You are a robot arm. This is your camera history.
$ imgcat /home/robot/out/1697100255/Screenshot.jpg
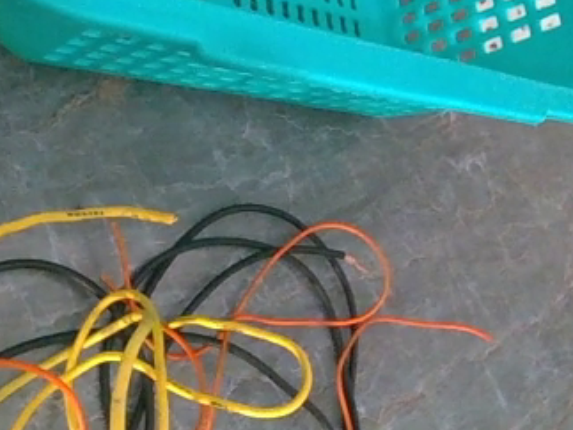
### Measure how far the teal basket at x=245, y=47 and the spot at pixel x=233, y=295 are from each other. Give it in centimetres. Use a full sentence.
The segment joining the teal basket at x=245, y=47 and the spot at pixel x=233, y=295 has a length of 12.9 centimetres.

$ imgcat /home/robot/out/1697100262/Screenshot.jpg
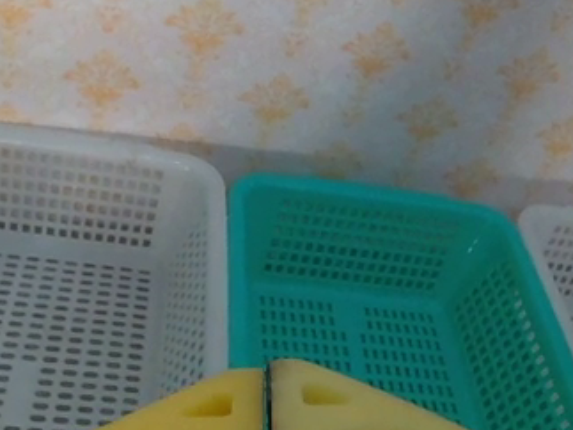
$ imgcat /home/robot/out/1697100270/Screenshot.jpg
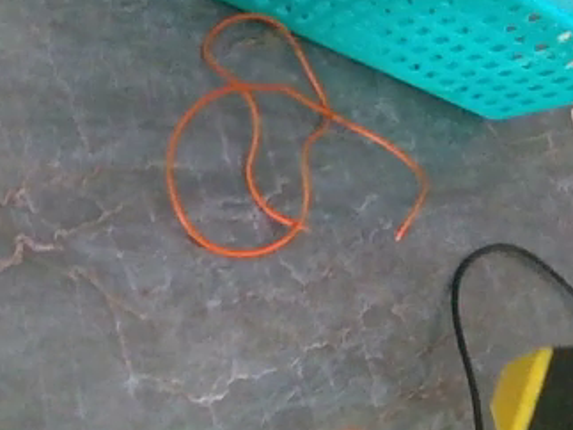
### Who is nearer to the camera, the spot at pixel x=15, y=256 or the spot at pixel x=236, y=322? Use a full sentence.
Looking at the spot at pixel x=15, y=256 and the spot at pixel x=236, y=322, what sits nearer the lens is the spot at pixel x=15, y=256.

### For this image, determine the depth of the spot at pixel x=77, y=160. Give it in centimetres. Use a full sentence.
Relative to the camera, the spot at pixel x=77, y=160 sits at a depth of 23.2 centimetres.

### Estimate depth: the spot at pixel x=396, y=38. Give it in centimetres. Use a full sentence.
The spot at pixel x=396, y=38 lies at roughly 30.1 centimetres from the camera.

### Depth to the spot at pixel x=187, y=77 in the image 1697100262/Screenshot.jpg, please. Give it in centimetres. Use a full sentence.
The depth of the spot at pixel x=187, y=77 in the image 1697100262/Screenshot.jpg is 55.4 centimetres.

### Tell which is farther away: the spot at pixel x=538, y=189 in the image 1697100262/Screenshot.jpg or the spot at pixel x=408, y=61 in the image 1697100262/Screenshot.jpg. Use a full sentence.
Comparing how far the spot at pixel x=538, y=189 in the image 1697100262/Screenshot.jpg and the spot at pixel x=408, y=61 in the image 1697100262/Screenshot.jpg are from the camera, the farther is the spot at pixel x=538, y=189 in the image 1697100262/Screenshot.jpg.

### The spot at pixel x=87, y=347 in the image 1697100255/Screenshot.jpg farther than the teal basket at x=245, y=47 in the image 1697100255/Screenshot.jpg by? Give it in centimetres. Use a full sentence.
The extra depth of the spot at pixel x=87, y=347 in the image 1697100255/Screenshot.jpg over the teal basket at x=245, y=47 in the image 1697100255/Screenshot.jpg is 6.6 centimetres.

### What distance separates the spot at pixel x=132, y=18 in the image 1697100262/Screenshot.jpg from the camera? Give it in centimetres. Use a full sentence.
The camera is separated from the spot at pixel x=132, y=18 in the image 1697100262/Screenshot.jpg by 50.9 centimetres.

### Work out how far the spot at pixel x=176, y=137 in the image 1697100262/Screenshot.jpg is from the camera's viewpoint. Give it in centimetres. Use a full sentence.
Measured from the camera, the spot at pixel x=176, y=137 in the image 1697100262/Screenshot.jpg is 59.7 centimetres away.

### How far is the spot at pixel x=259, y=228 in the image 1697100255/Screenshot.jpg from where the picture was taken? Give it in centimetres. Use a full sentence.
The estimated depth of the spot at pixel x=259, y=228 in the image 1697100255/Screenshot.jpg from the camera is 29.4 centimetres.

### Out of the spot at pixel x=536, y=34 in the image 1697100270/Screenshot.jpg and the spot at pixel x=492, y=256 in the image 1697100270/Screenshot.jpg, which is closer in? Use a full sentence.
In the comparison between the spot at pixel x=536, y=34 in the image 1697100270/Screenshot.jpg and the spot at pixel x=492, y=256 in the image 1697100270/Screenshot.jpg, the closer to the camera is the spot at pixel x=536, y=34 in the image 1697100270/Screenshot.jpg.

